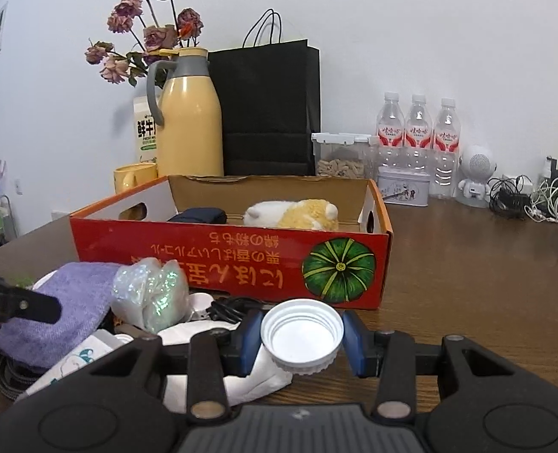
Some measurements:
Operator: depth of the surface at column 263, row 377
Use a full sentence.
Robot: The depth at the surface at column 263, row 377 is 177 millimeters.
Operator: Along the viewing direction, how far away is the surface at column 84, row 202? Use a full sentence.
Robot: In camera coordinates, the surface at column 84, row 202 has a depth of 1093 millimeters.
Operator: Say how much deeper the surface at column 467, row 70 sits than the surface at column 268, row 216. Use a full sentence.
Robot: Subtracting the depth of the surface at column 268, row 216 from that of the surface at column 467, row 70 gives 182 millimeters.
